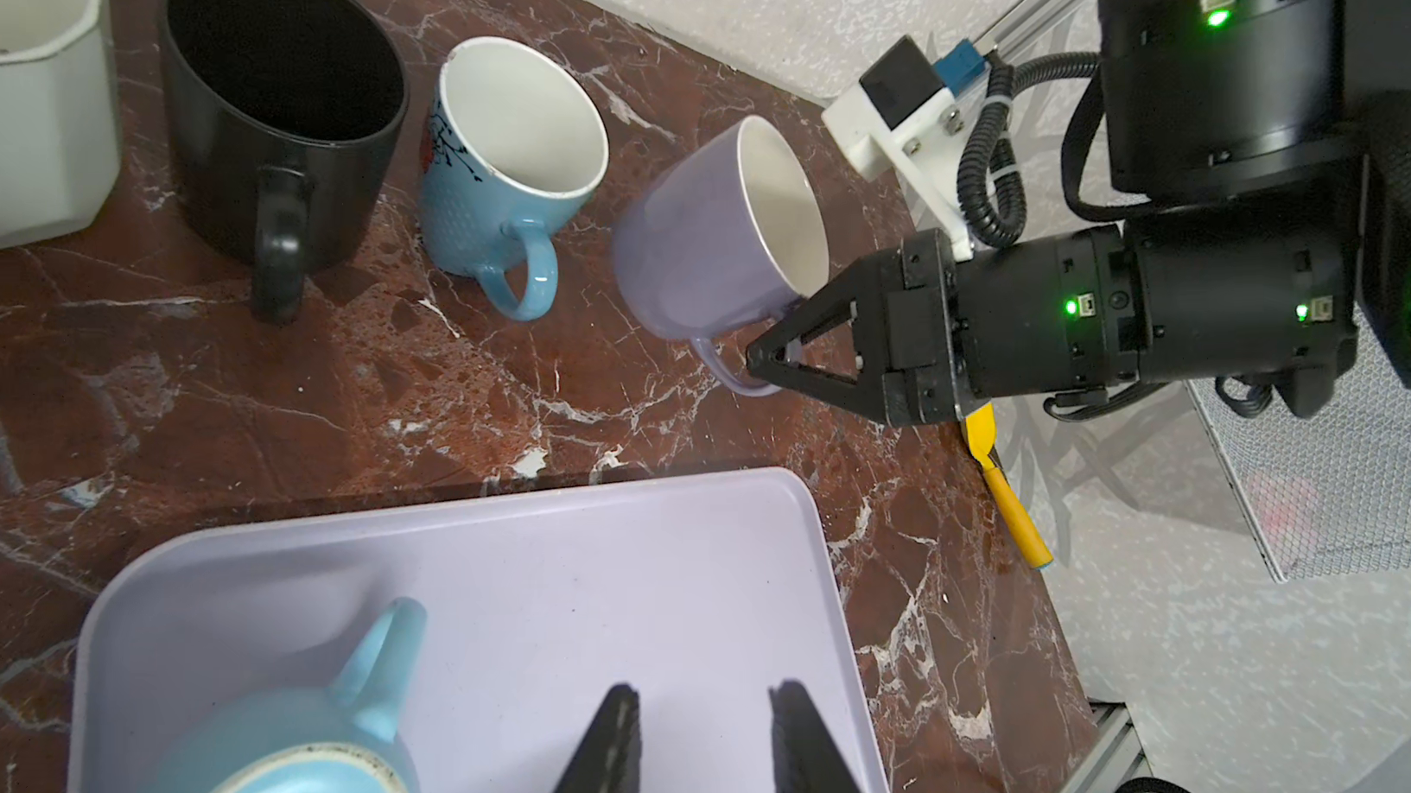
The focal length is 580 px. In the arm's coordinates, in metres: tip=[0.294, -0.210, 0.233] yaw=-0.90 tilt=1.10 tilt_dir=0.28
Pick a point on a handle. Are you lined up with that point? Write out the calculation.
Handle: pixel (367, 691)
Where the gripper would land if lowered straight down: (392, 727)
Error right in the image ≈ -0.027 m
Error up in the image ≈ 0.009 m
Image right, in the arm's axes = (cos(yaw), sin(yaw)) = (cos(-0.90), sin(-0.90)) = (0.622, -0.783)
Image up, in the arm's axes = (-sin(yaw), cos(yaw)) = (0.783, 0.622)
Move = error right × image right + error up × image up = -0.027 × (0.622, -0.783) + 0.009 × (0.783, 0.622) = (-0.010, 0.027) m
New position = tip + move = (0.294, -0.210) + (-0.010, 0.027) = (0.284, -0.183) m
Length of the move = √((-0.010)² + 0.027²) = 0.029 m
Lined up (within 0.02 m)? 0.029 ≥ 0.02, so no
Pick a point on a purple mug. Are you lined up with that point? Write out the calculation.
Purple mug: pixel (719, 241)
Where the gripper would land if lowered straight down: (392, 727)
Error right in the image ≈ 0.062 m
Error up in the image ≈ 0.177 m
Image right, in the arm's axes = (cos(yaw), sin(yaw)) = (cos(-0.90), sin(-0.90)) = (0.622, -0.783)
Image up, in the arm's axes = (-sin(yaw), cos(yaw)) = (0.783, 0.622)
Move = error right × image right + error up × image up = 0.062 × (0.622, -0.783) + 0.177 × (0.783, 0.622) = (0.177, 0.062) m
New position = tip + move = (0.294, -0.210) + (0.177, 0.062) = (0.471, -0.148) m
Length of the move = √(0.177² + 0.062²) = 0.188 m
Lined up (within 0.02 m)? 0.188 ≥ 0.02, so no
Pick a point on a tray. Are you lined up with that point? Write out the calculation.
Tray: pixel (667, 586)
Where the gripper would land if lowered straight down: (392, 727)
Error right in the image ≈ 0.136 m
Error up in the image ≈ 0.068 m
Image right, in the arm's axes = (cos(yaw), sin(yaw)) = (cos(-0.90), sin(-0.90)) = (0.622, -0.783)
Image up, in the arm's axes = (-sin(yaw), cos(yaw)) = (0.783, 0.622)
Move = error right × image right + error up × image up = 0.136 × (0.622, -0.783) + 0.068 × (0.783, 0.622) = (0.138, -0.064) m
New position = tip + move = (0.294, -0.210) + (0.138, -0.064) = (0.432, -0.274) m
Length of the move = √(0.138² + (-0.064)²) = 0.152 m
Lined up (within 0.02 m)? 0.152 ≥ 0.02, so no
